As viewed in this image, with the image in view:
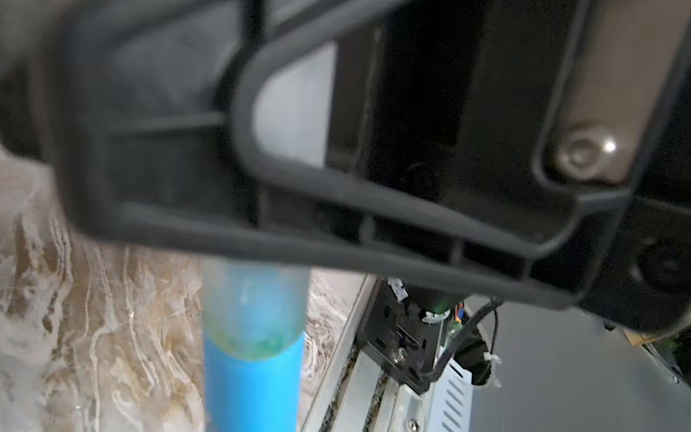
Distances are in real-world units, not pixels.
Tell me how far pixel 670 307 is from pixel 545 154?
1.23 inches

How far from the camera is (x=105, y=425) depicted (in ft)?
0.68

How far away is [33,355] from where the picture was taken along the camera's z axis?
0.20 metres

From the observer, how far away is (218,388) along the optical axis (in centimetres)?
6.2

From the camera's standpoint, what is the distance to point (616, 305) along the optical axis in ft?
0.27

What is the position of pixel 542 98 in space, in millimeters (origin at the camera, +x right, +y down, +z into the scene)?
(25, -14, 67)

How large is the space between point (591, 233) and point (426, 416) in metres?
0.33

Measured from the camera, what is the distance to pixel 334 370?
1.100 feet

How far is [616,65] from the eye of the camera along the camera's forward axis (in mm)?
67

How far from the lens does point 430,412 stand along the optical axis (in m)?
0.37

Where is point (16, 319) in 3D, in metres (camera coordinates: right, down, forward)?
(-0.178, 0.052, 0.207)

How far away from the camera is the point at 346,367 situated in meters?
0.35

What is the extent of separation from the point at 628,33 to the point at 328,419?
0.29 metres

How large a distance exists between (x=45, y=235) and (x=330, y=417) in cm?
22.3

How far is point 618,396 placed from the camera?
23.87 inches

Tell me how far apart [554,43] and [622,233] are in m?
0.03

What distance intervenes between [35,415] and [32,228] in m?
0.11

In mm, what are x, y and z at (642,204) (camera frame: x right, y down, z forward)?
(42, -1, 77)
